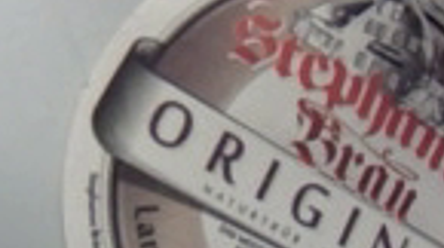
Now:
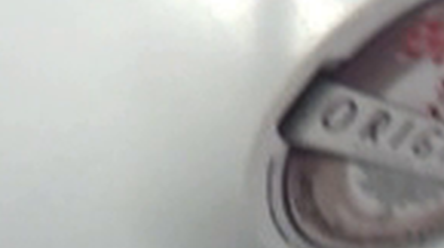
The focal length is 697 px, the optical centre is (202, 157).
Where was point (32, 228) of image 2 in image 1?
out of view
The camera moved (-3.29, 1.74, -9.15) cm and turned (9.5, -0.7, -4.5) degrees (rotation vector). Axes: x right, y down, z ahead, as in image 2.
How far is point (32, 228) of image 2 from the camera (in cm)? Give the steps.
Same point in image 1: out of view, so can't triangulate
Depth by eye ≈ 18.4 cm
